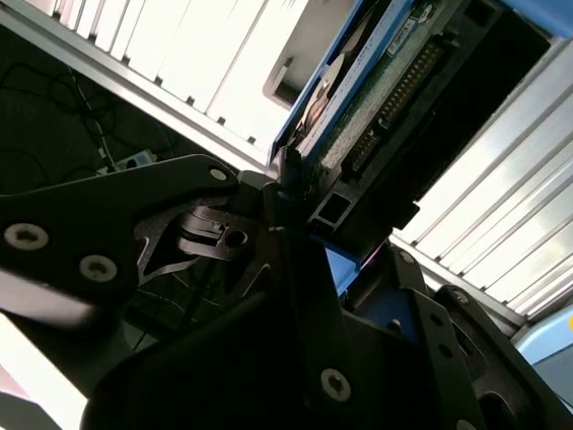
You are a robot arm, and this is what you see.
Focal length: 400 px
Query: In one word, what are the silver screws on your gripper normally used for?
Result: Fastening
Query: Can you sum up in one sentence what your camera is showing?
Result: A black gripper is up close to a piece of electronics with a circuit board and a pinned connector, with bright slatted panels behind it and a dark area with cables on the left.
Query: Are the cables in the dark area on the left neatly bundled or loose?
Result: Loose and tangled
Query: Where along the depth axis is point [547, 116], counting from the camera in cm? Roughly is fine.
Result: 41 centimetres.
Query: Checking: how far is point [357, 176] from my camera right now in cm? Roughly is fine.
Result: 11 centimetres.
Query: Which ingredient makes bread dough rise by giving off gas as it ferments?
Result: Yeast
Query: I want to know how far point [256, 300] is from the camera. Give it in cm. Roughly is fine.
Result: 9 centimetres.
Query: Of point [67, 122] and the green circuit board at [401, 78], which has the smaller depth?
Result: The green circuit board at [401, 78].
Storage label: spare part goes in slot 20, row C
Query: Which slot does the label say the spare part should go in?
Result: Slot 20
